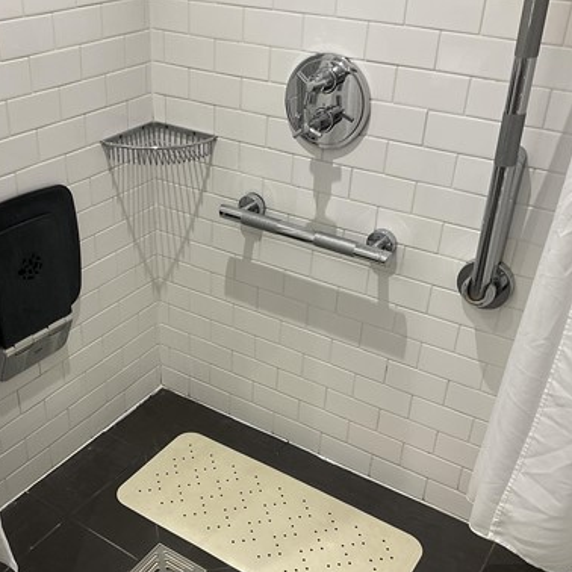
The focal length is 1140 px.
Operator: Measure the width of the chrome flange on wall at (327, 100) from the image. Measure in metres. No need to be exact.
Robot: approx. 0.21 m
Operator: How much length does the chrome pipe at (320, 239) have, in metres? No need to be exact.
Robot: approx. 0.42 m
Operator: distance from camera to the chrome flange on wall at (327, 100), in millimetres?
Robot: approx. 2548 mm
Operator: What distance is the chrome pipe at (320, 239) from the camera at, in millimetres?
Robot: approx. 2633 mm
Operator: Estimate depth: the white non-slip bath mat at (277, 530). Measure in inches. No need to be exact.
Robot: approx. 109 in
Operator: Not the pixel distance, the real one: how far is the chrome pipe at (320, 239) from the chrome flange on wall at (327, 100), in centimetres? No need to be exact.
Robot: approx. 32 cm
